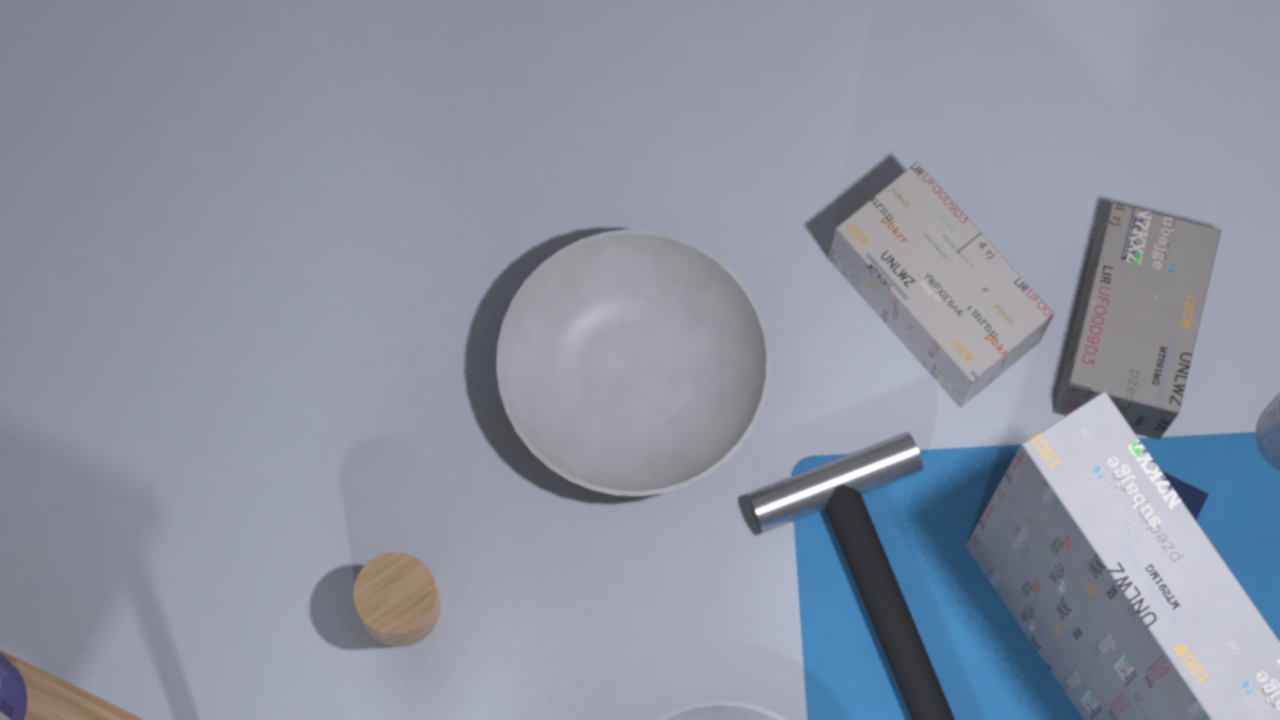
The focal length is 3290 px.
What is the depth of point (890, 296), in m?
2.059
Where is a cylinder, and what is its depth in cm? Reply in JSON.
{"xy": [397, 599], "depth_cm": 202.1}
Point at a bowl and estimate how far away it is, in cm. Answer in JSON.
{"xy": [633, 362], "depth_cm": 210.6}
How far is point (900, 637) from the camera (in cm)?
204.2
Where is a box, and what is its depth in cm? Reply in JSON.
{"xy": [939, 284], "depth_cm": 204.8}
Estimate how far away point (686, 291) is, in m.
2.106
